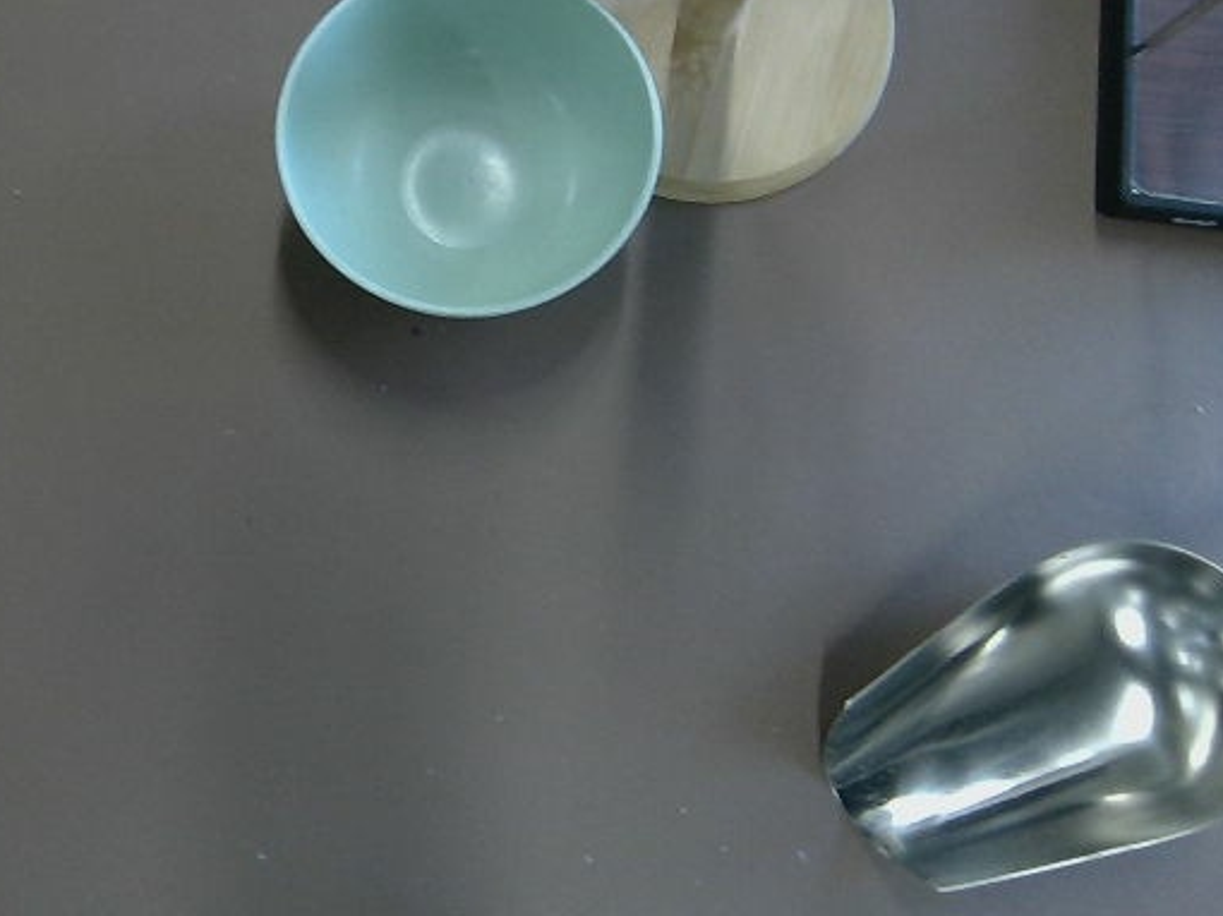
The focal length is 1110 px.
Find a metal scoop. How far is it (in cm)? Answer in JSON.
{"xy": [1053, 730], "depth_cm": 37.9}
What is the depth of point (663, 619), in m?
0.408
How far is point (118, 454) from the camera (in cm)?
42.0
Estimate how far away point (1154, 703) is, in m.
0.377
